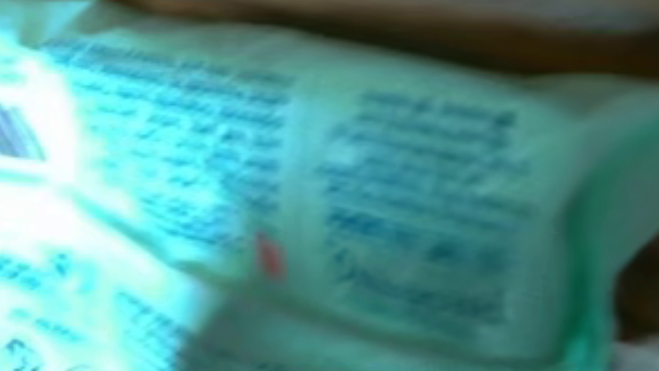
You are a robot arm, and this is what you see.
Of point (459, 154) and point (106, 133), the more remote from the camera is point (106, 133).
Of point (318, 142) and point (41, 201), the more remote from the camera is point (41, 201).
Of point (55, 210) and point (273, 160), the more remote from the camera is point (55, 210).
